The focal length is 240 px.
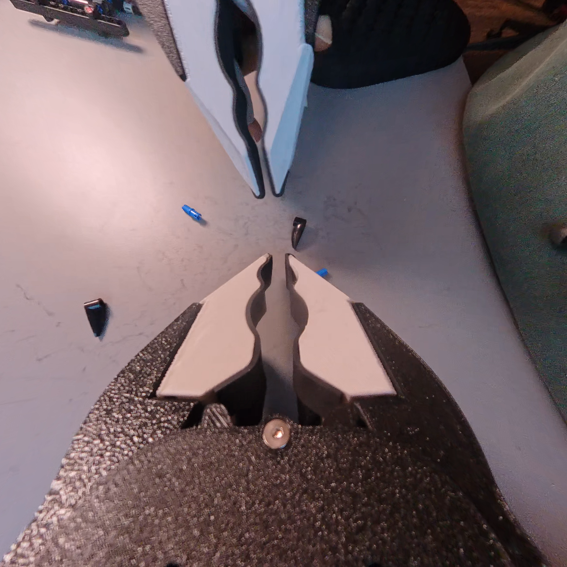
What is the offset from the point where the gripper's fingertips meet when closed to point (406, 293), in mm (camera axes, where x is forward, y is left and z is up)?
(14, -86, -22)

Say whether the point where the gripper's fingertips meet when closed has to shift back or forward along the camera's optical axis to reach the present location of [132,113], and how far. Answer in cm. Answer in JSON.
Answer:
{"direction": "forward", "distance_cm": 4.2}

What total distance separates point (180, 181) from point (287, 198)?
8.2 centimetres

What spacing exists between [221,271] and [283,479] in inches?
5.23

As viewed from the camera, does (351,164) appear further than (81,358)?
Yes

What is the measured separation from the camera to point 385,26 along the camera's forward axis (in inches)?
8.44

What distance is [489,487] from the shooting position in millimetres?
48

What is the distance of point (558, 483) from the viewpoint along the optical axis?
13.8 cm

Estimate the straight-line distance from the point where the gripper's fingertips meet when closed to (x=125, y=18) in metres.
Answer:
0.289

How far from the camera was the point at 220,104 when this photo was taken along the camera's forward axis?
0.118m

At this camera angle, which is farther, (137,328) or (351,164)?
(351,164)

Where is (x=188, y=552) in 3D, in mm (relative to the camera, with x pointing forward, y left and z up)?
(38, 15, -42)

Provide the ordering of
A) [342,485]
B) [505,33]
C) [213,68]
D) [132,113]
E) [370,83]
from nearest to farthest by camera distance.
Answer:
[342,485], [213,68], [132,113], [370,83], [505,33]

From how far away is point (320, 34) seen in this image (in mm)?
111

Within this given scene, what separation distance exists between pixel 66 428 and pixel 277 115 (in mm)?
198

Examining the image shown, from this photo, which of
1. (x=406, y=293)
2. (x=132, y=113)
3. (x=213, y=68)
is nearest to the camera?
(x=213, y=68)

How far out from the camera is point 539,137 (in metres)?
0.143

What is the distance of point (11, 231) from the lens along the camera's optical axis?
0.526 feet

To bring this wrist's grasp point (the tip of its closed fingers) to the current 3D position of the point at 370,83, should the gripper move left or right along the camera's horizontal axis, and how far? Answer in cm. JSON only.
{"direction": "right", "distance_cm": 8.0}

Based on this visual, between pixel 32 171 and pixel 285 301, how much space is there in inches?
8.16

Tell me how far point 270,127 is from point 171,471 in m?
0.134

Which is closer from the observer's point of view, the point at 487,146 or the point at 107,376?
the point at 107,376

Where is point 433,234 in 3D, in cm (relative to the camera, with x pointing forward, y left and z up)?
(18.2, -11.4, 3.8)

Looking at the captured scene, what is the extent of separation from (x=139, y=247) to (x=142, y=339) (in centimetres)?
6.3

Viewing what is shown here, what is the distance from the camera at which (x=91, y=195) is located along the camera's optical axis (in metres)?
0.172

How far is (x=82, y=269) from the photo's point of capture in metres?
0.156

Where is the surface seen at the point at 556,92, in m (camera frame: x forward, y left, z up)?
(0.138, -0.159, 0.111)
